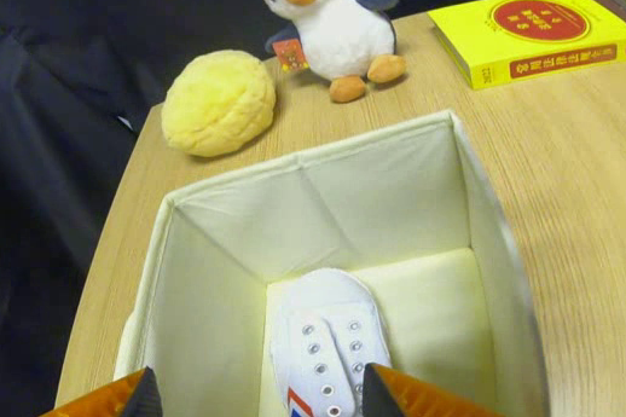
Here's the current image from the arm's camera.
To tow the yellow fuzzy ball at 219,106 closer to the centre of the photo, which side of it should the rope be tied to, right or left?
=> right
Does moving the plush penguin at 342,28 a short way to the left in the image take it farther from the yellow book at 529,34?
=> yes
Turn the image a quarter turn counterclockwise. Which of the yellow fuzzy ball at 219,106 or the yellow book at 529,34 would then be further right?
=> the yellow fuzzy ball
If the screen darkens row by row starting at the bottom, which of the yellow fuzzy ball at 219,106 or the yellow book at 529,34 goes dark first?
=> the yellow fuzzy ball
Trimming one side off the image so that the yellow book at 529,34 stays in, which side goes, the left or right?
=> left
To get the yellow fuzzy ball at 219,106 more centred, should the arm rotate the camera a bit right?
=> no
